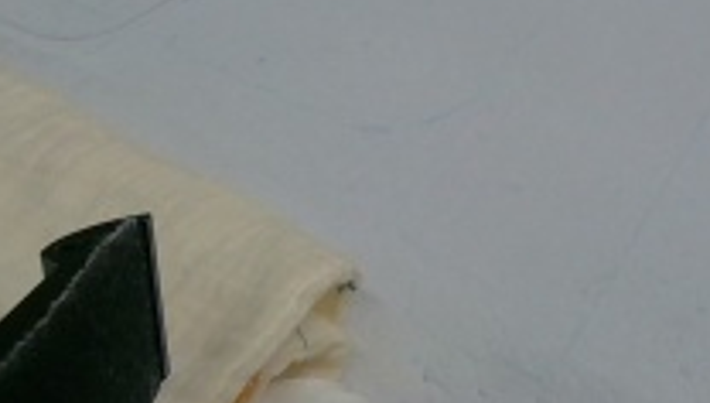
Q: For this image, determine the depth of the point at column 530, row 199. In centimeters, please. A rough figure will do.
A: The camera is 22cm from the point at column 530, row 199.
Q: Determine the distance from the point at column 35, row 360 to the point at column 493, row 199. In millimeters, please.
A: They're about 171mm apart.
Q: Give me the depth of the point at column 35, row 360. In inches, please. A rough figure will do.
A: I'd estimate 3in.
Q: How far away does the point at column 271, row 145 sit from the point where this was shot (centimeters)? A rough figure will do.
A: 24cm, roughly.
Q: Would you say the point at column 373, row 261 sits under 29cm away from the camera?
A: yes
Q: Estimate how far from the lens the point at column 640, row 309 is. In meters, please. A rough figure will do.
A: The point at column 640, row 309 sits about 0.19m away.
